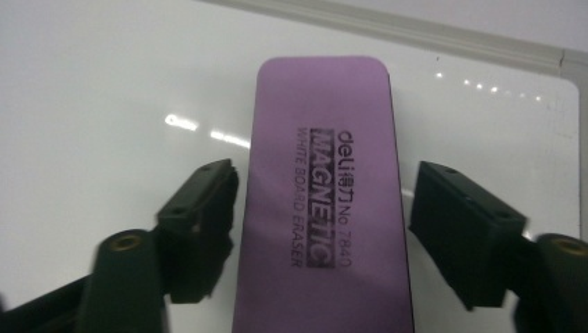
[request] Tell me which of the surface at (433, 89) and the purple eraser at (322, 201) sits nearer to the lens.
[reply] purple eraser at (322, 201)
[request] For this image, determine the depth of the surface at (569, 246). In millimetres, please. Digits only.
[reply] 62
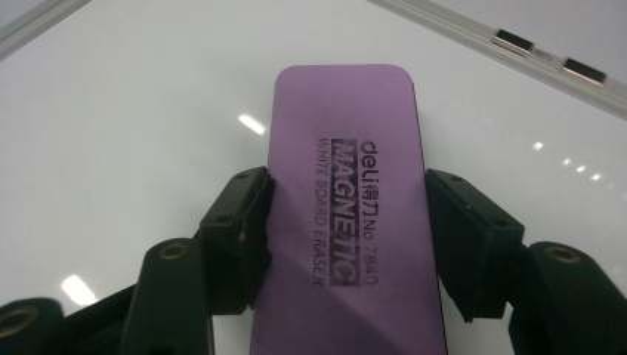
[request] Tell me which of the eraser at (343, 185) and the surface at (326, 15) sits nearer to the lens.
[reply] eraser at (343, 185)
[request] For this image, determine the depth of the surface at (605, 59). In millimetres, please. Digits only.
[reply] 164
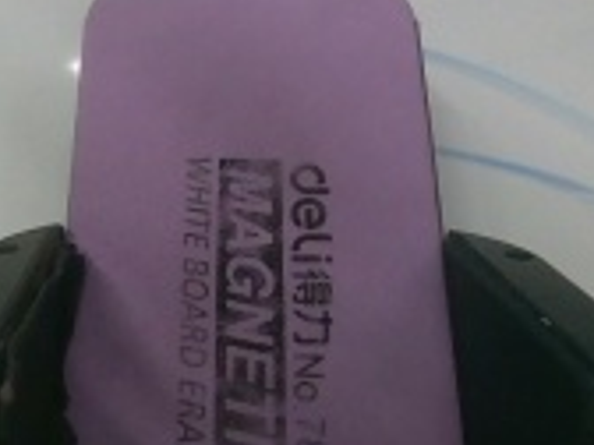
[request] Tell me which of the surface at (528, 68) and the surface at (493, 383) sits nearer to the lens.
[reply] surface at (493, 383)
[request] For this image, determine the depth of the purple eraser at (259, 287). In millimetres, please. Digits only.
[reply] 86
